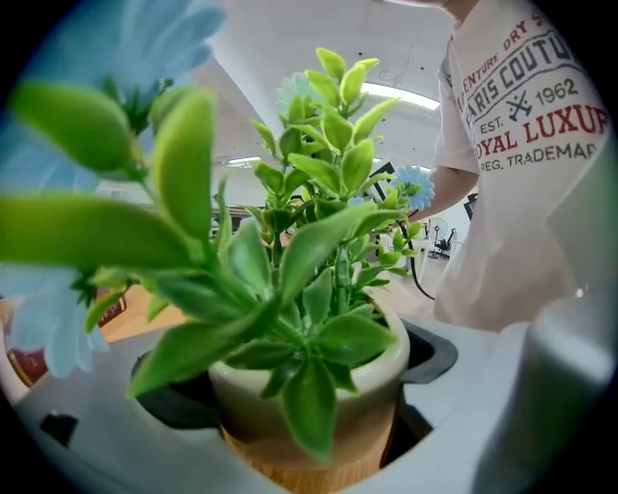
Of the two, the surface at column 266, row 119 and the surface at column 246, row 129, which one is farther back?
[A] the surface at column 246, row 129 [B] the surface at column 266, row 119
A

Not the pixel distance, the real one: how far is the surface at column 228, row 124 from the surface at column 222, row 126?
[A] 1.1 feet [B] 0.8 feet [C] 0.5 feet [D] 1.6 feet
C

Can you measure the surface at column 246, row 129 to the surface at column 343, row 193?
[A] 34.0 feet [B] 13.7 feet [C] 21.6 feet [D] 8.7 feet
B

